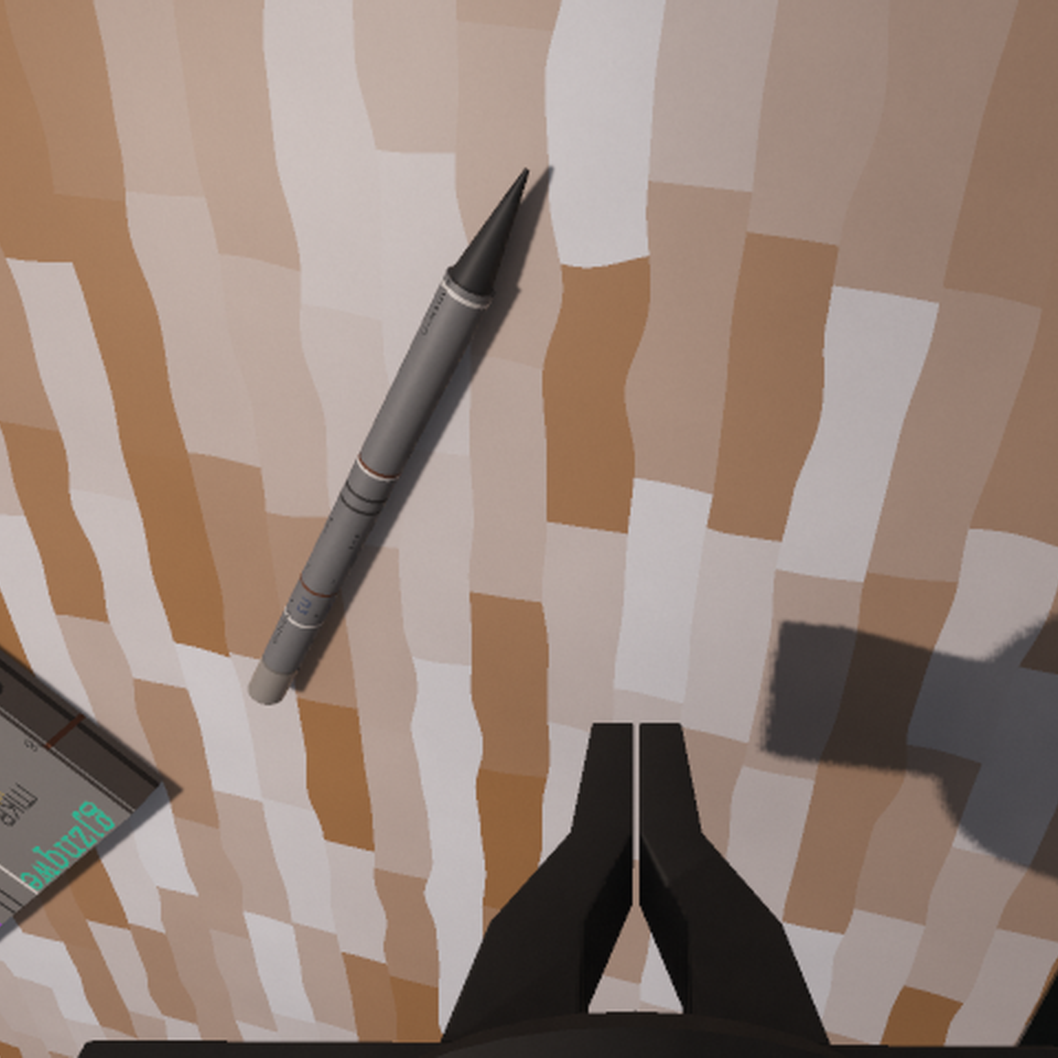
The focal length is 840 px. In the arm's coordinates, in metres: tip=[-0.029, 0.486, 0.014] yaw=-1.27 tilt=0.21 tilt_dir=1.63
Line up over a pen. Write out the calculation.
Pen: pixel (389, 446)
Spot straight below the gripper: (676, 621)
Gap right in the image ~ -0.052 m
Gap up in the image ~ 0.037 m
Image right, in the arm's axes = (cos(yaw), sin(yaw)) = (cos(-1.27), sin(-1.27)) = (0.296, -0.955)
Image up, in the arm's axes = (-sin(yaw), cos(yaw)) = (0.955, 0.296)
Move = gap right * image right + gap up * image up = -0.052 * (0.296, -0.955) + 0.037 * (0.955, 0.296) = (0.020, 0.061) m
Target = tip + move = (-0.029, 0.486) + (0.020, 0.061) = (-0.009, 0.547) m
Length of the move = sqrt(0.020**2 + 0.061**2) = 0.064 m
Already lined up (within 0.02 m)? 0.064 >= 0.02, so no
